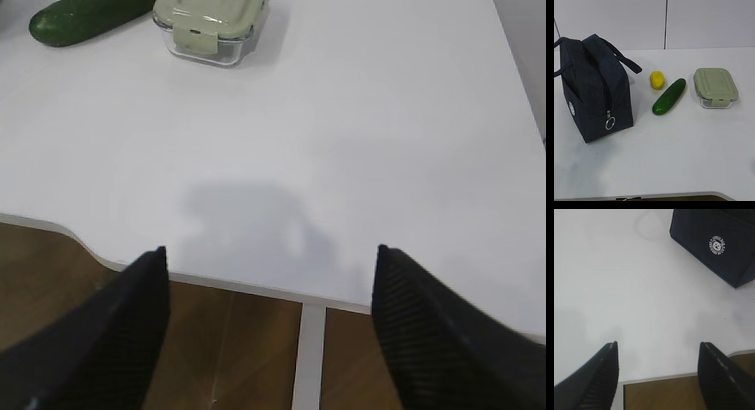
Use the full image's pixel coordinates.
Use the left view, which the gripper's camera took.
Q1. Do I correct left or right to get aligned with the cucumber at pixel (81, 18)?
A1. Left.

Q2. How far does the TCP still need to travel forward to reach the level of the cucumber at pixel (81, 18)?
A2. 14.8 in.

